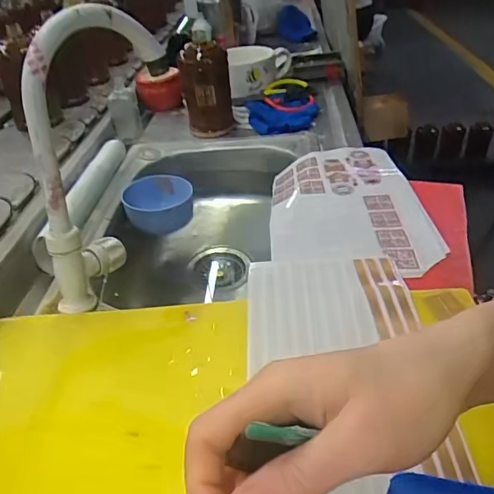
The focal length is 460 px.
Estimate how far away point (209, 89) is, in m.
0.82
